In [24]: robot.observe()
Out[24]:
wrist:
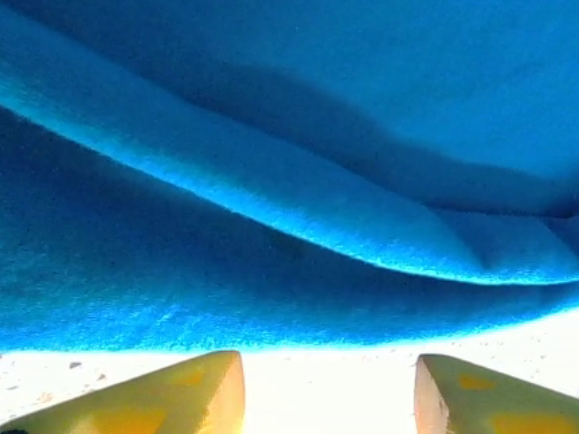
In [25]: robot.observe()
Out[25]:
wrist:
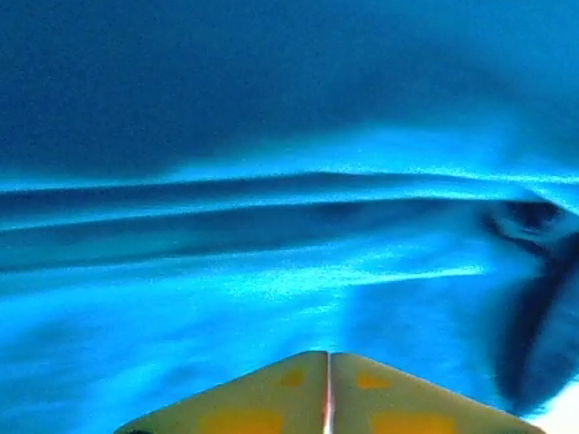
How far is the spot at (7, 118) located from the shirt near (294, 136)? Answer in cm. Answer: Roughly 4.7 cm.
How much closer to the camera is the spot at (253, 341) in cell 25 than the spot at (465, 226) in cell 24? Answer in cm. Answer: 2.3 cm.
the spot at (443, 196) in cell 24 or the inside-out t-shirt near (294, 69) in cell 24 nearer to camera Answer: The inside-out t-shirt near (294, 69) in cell 24.
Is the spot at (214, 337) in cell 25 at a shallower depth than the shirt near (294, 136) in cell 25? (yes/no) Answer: No.
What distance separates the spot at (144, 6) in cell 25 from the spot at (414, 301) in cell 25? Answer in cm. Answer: Roughly 10.8 cm.
